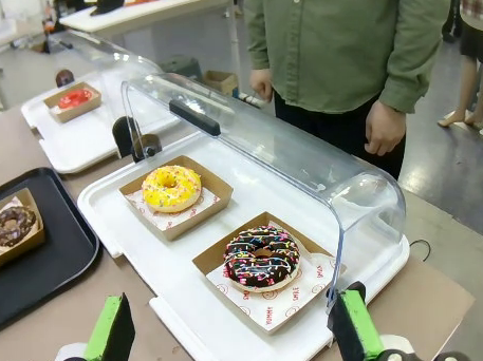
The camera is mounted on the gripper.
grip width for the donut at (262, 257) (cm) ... 9.1
